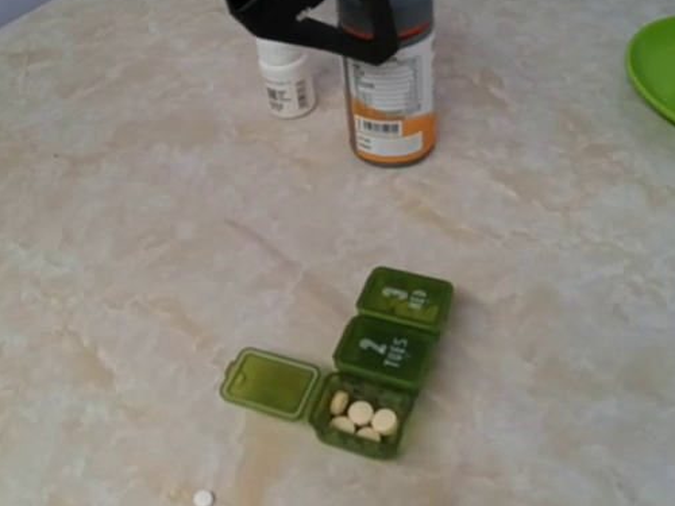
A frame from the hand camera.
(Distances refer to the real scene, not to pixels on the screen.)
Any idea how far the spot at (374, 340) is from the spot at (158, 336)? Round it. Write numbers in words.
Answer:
Twelve centimetres
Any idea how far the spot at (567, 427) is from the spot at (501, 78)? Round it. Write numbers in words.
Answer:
Twenty-six centimetres
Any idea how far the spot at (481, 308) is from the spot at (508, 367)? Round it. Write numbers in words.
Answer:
Four centimetres
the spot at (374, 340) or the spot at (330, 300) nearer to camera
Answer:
The spot at (374, 340)
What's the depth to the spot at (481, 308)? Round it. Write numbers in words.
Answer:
Thirty-four centimetres
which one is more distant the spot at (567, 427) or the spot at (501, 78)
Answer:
The spot at (501, 78)
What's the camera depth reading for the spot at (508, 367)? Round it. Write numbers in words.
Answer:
Thirty-one centimetres
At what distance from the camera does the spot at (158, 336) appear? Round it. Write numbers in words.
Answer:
Thirty-five centimetres
